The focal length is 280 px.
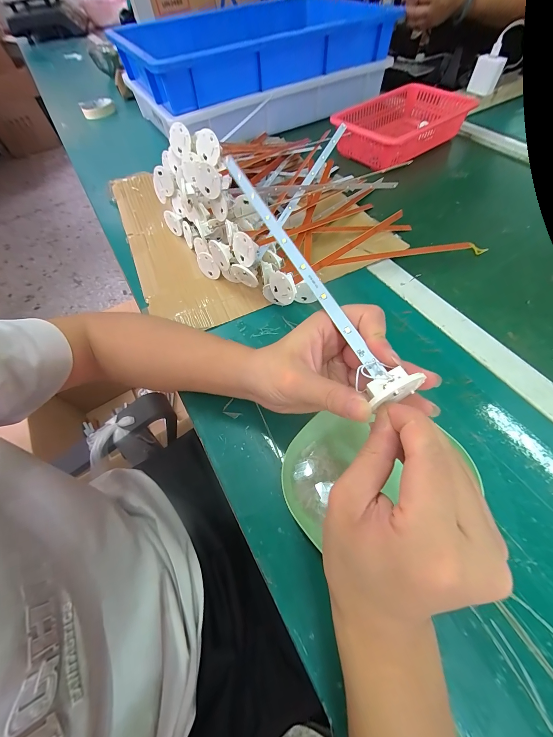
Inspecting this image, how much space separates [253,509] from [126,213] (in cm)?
55.6

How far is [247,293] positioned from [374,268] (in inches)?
7.25

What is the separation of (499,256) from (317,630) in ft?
1.634

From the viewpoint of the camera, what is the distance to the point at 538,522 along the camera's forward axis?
0.227 meters

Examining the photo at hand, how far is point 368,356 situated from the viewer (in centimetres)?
18.1

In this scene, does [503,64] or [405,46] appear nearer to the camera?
[503,64]

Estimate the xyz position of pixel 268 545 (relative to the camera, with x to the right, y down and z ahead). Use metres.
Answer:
(-0.007, 0.151, 0.235)

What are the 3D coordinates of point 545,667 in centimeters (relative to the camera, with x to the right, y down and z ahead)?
(18.2, 20.2, 18.7)

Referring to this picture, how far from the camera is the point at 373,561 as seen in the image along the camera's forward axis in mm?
122

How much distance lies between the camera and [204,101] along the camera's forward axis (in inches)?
21.60

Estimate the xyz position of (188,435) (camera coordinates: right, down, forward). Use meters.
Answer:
(-0.168, 0.128, 0.527)

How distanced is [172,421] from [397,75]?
3.223 feet

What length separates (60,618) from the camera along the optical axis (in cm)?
20.4

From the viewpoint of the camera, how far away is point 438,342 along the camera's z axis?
32.0 cm

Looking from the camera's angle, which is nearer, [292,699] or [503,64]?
[292,699]

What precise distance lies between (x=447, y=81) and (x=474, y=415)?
0.829 m

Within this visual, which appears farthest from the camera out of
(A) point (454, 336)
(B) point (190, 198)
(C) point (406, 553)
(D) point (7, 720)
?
(B) point (190, 198)

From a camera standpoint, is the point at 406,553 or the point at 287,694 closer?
the point at 406,553

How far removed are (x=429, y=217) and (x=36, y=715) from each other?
0.669 meters

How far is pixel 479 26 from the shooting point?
2.354ft

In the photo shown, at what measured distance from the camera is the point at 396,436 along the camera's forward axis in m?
0.151

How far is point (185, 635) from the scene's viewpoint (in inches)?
11.77

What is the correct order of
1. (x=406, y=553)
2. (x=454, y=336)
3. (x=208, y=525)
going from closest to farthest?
(x=406, y=553), (x=454, y=336), (x=208, y=525)
